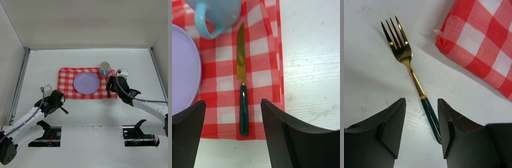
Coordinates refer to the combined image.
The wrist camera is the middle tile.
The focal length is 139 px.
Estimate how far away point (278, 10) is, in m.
0.235
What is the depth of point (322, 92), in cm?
21.1
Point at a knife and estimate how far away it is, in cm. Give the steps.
Location: (242, 88)
Endpoints: (239, 28), (244, 136)
Size in pixels = √((244 − 239)² + (136 − 28)²) = 108 px
Actual size ≈ 18.3 cm
Depth = focal length × actual size / size in pixels = 139 × 18.3 / 108 = 23.6 cm
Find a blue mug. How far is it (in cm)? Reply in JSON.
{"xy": [216, 14], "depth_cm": 19.4}
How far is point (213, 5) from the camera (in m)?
0.174
